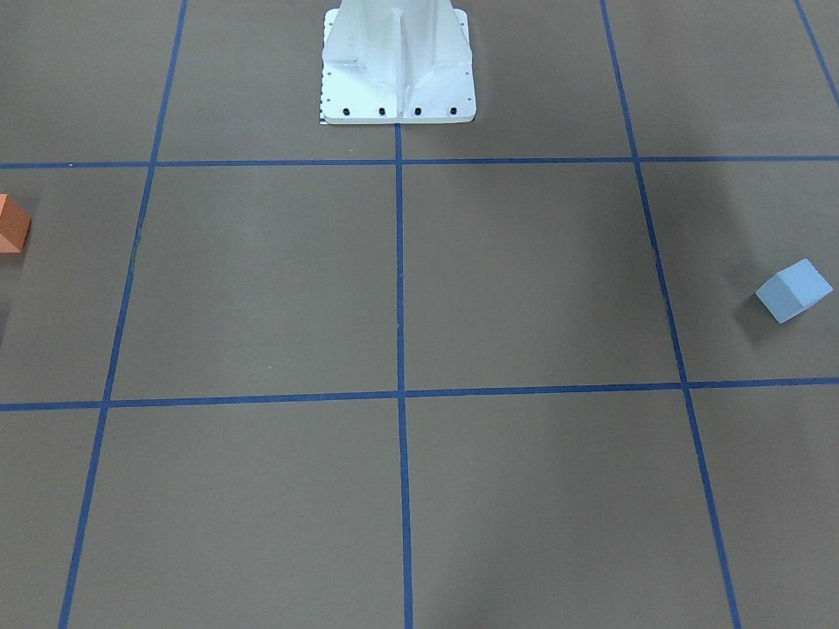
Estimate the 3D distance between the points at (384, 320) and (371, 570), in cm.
33.7
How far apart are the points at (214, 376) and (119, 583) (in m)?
0.271
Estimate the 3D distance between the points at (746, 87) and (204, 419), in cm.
107.9
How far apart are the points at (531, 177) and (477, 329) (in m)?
0.293
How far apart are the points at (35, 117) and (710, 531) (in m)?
1.203
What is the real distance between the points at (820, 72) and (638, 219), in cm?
51.7
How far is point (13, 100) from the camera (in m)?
1.009
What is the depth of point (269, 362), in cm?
84.2
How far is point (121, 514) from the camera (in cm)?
75.2
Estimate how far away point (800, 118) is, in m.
1.073
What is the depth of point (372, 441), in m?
0.806
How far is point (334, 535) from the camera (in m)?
0.753
